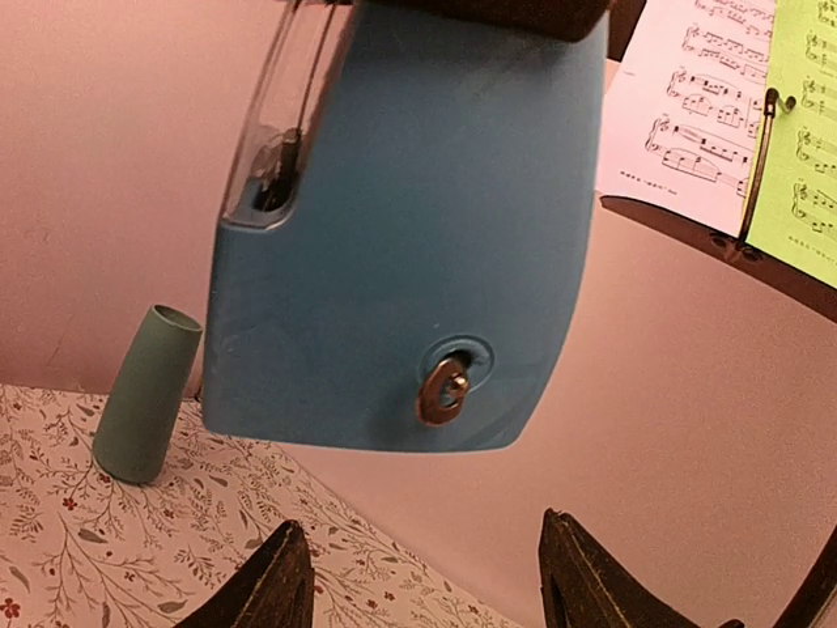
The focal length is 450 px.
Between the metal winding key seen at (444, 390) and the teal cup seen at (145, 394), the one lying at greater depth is the teal cup.
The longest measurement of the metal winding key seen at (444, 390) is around 2.1 cm.
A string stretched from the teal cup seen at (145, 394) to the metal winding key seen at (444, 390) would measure 46.1 cm.
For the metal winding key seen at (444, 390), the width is 1.1 cm.
